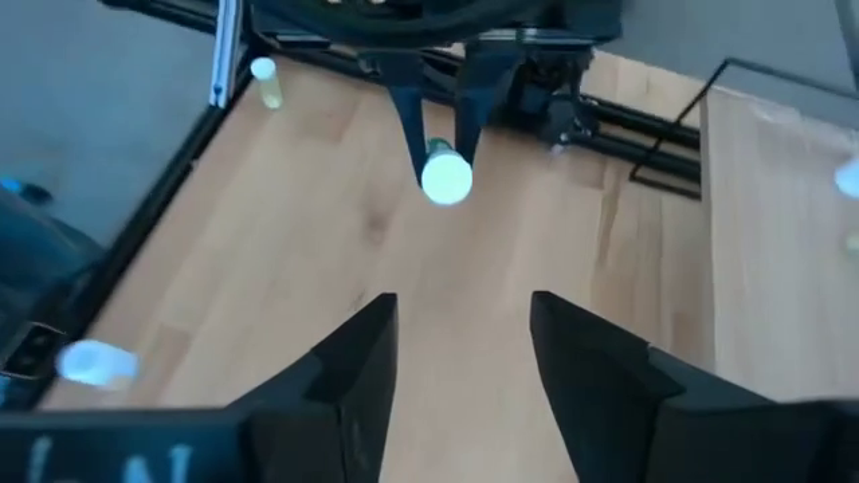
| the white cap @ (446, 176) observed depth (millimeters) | 232 |
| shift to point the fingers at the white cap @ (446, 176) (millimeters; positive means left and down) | 2, -4 |
